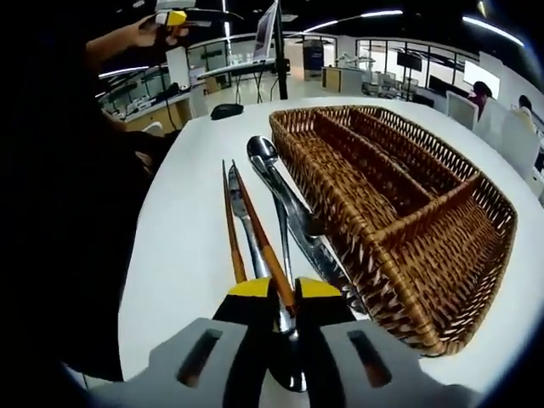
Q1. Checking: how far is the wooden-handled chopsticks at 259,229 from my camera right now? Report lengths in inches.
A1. 6.3 inches

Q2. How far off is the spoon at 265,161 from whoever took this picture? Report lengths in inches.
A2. 9.6 inches

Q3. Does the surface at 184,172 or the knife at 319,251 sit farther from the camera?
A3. the surface at 184,172

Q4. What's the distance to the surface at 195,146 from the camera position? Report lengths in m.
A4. 0.332 meters

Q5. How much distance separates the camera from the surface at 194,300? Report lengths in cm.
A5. 11.5 centimeters

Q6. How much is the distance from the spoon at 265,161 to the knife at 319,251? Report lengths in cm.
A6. 14.8 centimeters

